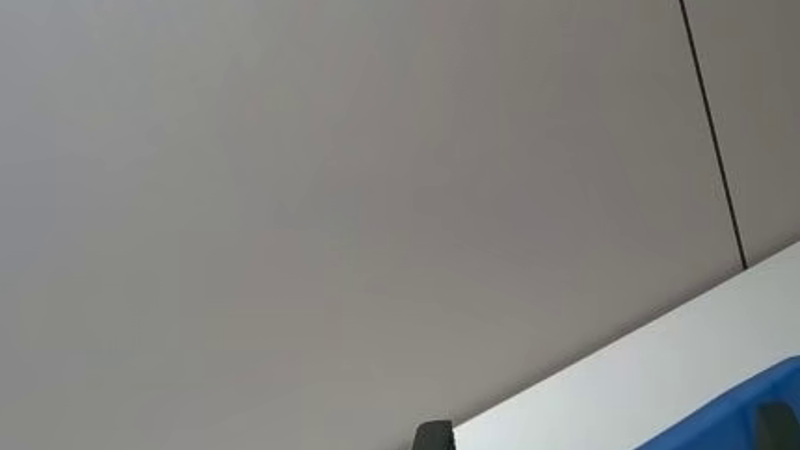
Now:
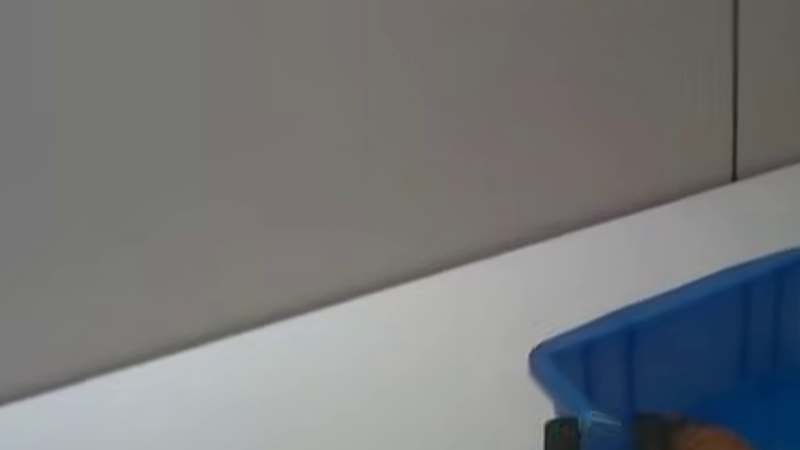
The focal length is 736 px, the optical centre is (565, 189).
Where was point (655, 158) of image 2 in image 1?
[658, 264]
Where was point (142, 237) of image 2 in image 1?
[166, 448]
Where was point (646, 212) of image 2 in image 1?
[659, 320]
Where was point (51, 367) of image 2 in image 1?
out of view
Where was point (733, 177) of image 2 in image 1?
[743, 264]
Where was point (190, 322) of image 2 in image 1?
out of view
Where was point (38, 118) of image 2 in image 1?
[52, 359]
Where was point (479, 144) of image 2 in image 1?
[476, 290]
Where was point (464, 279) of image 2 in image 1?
[485, 427]
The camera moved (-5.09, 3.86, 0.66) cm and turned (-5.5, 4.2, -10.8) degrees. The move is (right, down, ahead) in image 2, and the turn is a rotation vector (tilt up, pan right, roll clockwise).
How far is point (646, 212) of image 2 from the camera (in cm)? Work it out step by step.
Same point in image 1: (659, 320)
Lens distortion: small
With the camera's turn undone = (659, 320) rotated by (5.5, -4.2, 10.8) degrees = (585, 258)
Disparity in x = 585 - 646 = -61 px
Pixels from centre = 585 - 565 = 20 px
Depth = (focal length * move right - pixels from centre * move ahead) / disparity = (736 * (-5.09) - 20 * 0.66) / (-61) = (-3746.24 - 13.2) / (-61) = -3759.44 / (-61) = 61.6 cm
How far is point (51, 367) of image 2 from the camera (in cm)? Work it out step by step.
Same point in image 1: out of view, so can't triangulate
Estimated depth: about 44.9 cm
